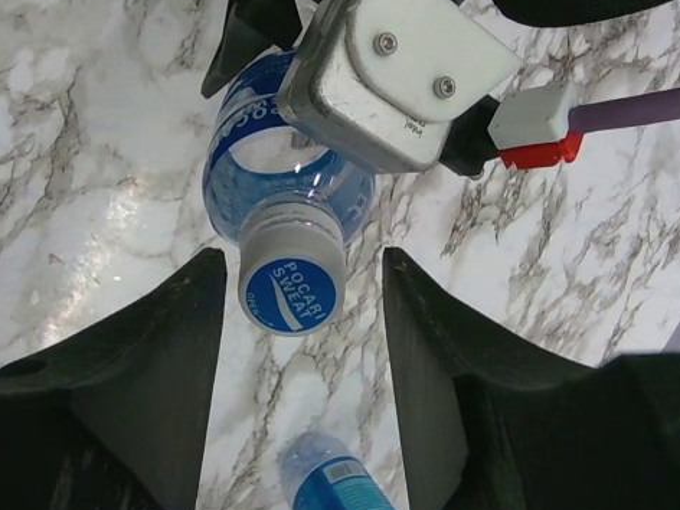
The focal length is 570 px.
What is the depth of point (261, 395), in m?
0.451
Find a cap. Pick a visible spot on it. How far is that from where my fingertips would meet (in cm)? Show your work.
Where the fingertips would meet: pixel (301, 262), depth: about 14.9 cm
Cap: pixel (294, 264), depth: about 15.0 cm
Forward = object depth - fingertip depth = 15.0 - 14.9 = 0.1 cm
Right of the fingertips: about -0.2 cm
Down from the fingertips: about 0.1 cm
Total distance = sqrt(forward^2 + right^2 + down^2) = sqrt(0.1^2 + (-0.2)^2 + 0.1^2) = 0.2 cm
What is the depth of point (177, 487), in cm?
10.0
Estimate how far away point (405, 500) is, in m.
0.531
